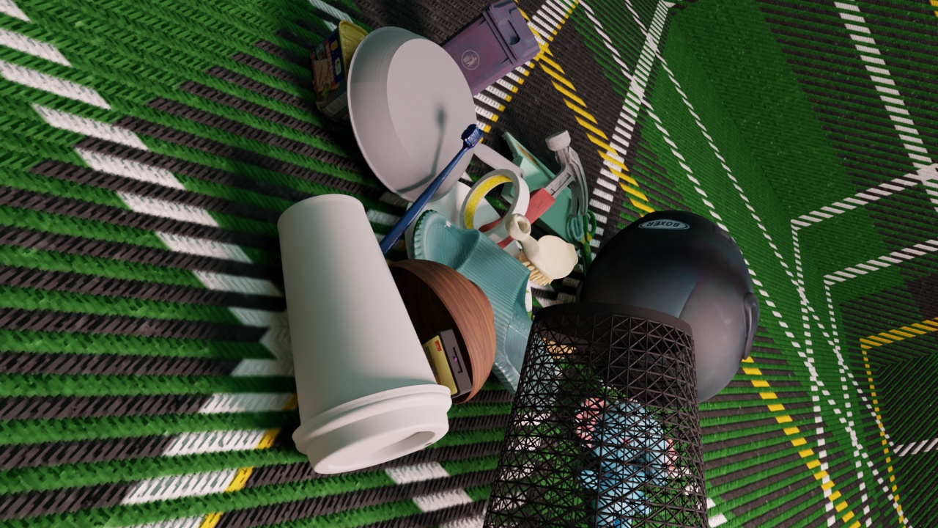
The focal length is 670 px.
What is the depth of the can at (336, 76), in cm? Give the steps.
Opposite edges: (345, 20), (325, 114)
True span ~ 10.8 cm
Span in pixels = sqrt((345 - 325)**2 + (114 - 20)**2) = 96 px
Distance from the camera = focal length * true span / span in pixels = 670 * 10.8 / 96 = 75.4 cm
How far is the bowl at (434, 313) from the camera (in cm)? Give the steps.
Opposite edges: (409, 259), (468, 401)
True span ~ 14.9 cm
Span in pixels = sqrt((468 - 409)**2 + (401 - 259)**2) = 154 px
Distance from the camera = focal length * true span / span in pixels = 670 * 14.9 / 154 = 64.8 cm
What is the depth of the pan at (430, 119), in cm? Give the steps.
Opposite edges: (366, 36), (453, 187)
True span ~ 21.4 cm
Span in pixels = sqrt((453 - 366)**2 + (187 - 36)**2) = 174 px
Distance from the camera = focal length * true span / span in pixels = 670 * 21.4 / 174 = 82.4 cm
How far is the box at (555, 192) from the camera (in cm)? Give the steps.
Opposite edges: (547, 137), (578, 243)
True span ~ 17.4 cm
Span in pixels = sqrt((578 - 547)**2 + (243 - 137)**2) = 110 px
Distance from the camera = focal length * true span / span in pixels = 670 * 17.4 / 110 = 106.0 cm
